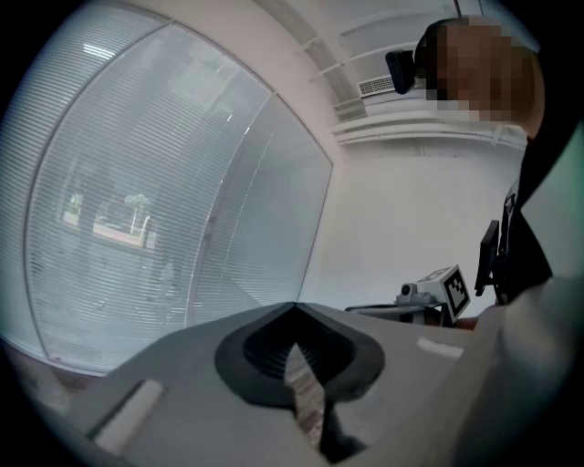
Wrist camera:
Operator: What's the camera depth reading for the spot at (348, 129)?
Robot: 159.5 cm
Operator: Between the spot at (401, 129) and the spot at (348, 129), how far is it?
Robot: 71.8 cm
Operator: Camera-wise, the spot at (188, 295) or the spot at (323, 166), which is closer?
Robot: the spot at (188, 295)
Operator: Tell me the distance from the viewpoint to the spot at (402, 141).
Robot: 150.6 cm
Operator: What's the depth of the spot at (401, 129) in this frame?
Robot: 115.9 cm
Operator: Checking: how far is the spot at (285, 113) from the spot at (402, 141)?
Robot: 179.0 cm
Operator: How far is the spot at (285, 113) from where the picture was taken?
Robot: 101.8 cm
